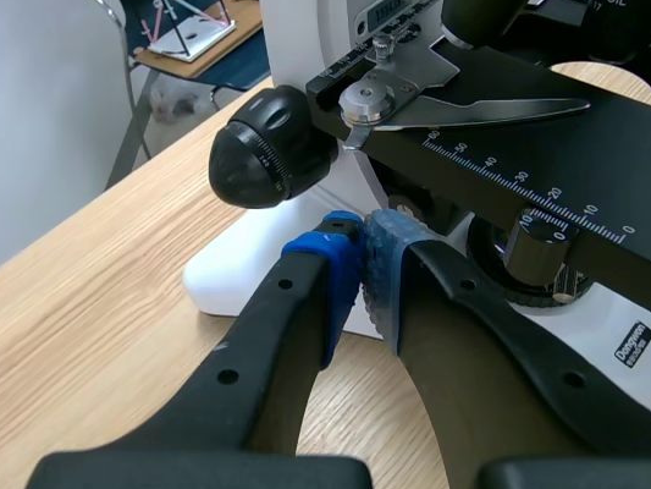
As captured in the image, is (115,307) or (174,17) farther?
(174,17)

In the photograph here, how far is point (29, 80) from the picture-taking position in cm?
114.6

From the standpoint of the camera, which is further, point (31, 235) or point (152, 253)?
point (31, 235)

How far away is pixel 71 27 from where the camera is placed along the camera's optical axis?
124.8 cm

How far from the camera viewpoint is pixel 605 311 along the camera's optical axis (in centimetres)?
23.6

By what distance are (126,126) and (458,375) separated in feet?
5.146

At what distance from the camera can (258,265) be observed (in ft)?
0.965

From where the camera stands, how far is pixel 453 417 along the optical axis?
3.66 inches

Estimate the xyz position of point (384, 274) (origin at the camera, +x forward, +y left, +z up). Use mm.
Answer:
(119, -14, -7)

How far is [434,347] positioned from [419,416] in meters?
0.202

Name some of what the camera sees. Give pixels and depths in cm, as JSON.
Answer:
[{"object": "black stage", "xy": [623, 174], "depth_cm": 12.9}, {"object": "silver stage clip", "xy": [489, 110], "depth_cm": 15.0}]

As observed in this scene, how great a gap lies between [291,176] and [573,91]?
125mm

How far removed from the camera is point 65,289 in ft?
1.227

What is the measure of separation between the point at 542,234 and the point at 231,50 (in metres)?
1.107

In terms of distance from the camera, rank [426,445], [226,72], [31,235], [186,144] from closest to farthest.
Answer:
[426,445]
[186,144]
[226,72]
[31,235]

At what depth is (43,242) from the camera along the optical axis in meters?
0.408

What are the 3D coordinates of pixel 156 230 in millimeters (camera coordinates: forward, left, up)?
(396, 140, 12)

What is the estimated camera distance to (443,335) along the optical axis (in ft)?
0.309
